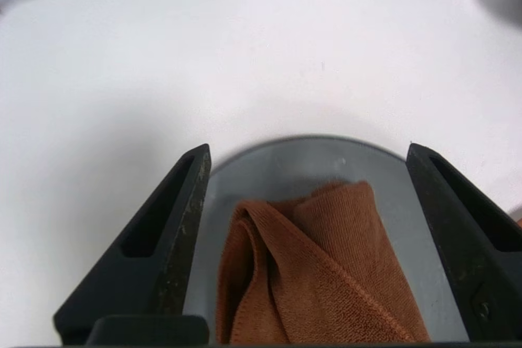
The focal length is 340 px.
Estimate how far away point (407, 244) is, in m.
0.226
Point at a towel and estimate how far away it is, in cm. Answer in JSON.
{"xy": [314, 286], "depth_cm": 18.3}
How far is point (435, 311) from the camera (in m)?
0.215
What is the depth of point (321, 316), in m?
0.182
